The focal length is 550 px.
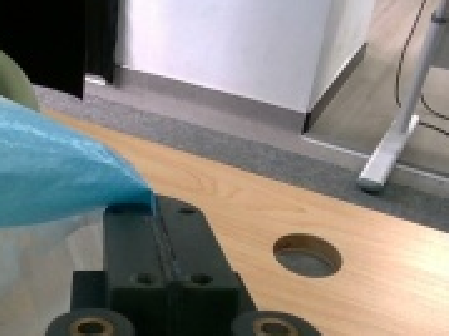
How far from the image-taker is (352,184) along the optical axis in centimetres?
171.4

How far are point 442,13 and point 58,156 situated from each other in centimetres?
176.5

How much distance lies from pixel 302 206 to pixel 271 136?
1.424 meters

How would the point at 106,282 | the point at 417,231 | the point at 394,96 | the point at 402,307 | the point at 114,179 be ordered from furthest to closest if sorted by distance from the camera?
the point at 394,96, the point at 417,231, the point at 402,307, the point at 114,179, the point at 106,282

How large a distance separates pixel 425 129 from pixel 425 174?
338 millimetres

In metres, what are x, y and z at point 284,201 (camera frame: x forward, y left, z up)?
(0.487, -0.048, -0.030)

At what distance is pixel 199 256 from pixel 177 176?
0.410 m

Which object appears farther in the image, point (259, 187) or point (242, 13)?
point (242, 13)

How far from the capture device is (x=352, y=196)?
1654mm

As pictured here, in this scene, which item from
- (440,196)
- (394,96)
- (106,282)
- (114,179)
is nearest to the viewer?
(106,282)

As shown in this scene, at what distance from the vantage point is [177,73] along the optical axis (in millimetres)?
1998

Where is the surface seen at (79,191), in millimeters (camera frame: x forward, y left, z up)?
(122, 33, -5)

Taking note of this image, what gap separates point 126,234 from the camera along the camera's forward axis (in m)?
0.099

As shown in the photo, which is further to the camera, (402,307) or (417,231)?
(417,231)

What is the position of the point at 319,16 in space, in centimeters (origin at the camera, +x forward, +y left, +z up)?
(175.5, -26.6, 44.6)

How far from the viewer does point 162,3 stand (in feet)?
6.196

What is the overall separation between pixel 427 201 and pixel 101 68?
3.941ft

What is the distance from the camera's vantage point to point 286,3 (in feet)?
5.779

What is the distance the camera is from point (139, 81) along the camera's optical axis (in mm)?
2068

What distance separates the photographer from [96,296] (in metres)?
0.085

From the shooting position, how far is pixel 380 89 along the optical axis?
2.273 meters

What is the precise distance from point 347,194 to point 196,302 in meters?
1.625

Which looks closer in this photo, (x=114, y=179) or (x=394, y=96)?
(x=114, y=179)
